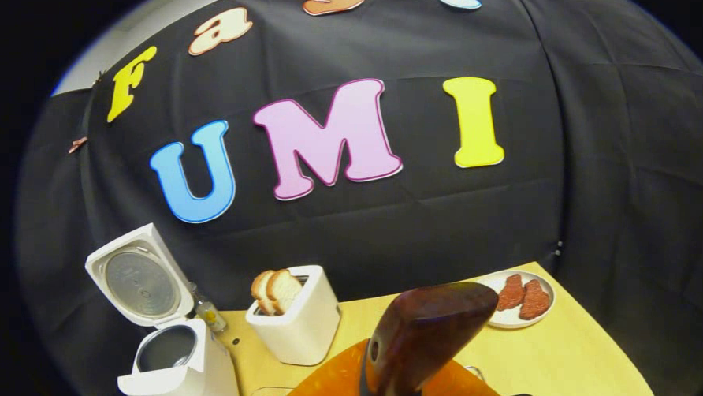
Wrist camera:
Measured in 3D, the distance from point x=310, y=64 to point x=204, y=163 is 43cm.
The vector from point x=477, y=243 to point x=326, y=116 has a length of 61cm.
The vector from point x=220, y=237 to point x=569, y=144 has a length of 118cm.
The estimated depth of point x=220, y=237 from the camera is 69cm.
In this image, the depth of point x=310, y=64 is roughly 59cm.
